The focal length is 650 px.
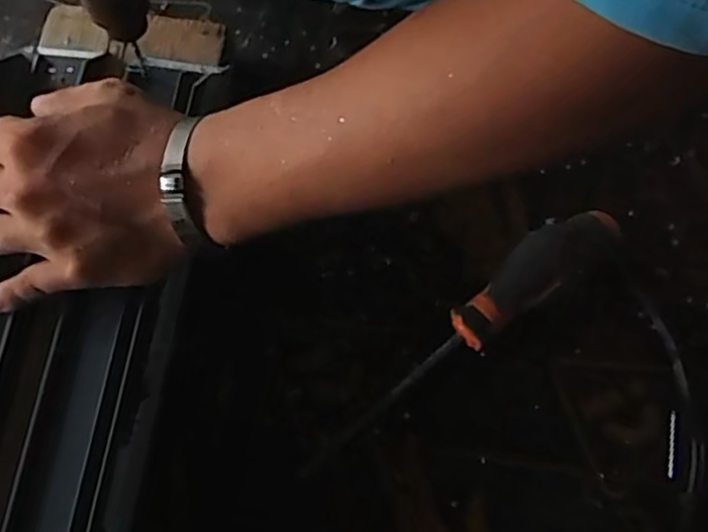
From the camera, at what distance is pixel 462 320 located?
35.3cm

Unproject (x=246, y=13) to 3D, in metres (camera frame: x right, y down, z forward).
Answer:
(-0.072, -0.170, 0.438)

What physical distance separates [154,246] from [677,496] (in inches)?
12.02

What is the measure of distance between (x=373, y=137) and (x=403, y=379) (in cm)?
16.8

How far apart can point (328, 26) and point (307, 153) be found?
20.5cm

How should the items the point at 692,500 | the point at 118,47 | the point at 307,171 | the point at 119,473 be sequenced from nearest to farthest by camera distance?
the point at 307,171
the point at 119,473
the point at 692,500
the point at 118,47

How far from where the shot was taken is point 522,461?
1.180 feet

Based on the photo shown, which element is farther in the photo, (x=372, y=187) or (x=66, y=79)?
(x=66, y=79)

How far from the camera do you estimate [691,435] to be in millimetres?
359

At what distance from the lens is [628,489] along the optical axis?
1.158 feet

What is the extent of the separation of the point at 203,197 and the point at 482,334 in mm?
165

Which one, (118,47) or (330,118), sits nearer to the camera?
(330,118)

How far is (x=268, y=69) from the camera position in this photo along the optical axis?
0.428 m

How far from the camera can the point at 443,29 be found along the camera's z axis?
0.753 feet

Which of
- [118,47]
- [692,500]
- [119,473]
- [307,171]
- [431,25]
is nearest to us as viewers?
[431,25]

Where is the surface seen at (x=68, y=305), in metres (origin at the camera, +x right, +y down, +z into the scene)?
(-0.146, 0.020, 0.334)

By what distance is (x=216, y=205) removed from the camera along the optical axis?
28.8cm

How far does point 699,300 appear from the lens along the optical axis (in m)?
0.375

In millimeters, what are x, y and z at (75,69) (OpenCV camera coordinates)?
(-159, -112, 372)

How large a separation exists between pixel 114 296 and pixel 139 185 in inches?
2.80

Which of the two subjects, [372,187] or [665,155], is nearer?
[372,187]

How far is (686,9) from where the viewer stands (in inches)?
6.95

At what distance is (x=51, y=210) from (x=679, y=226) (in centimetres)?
34.3
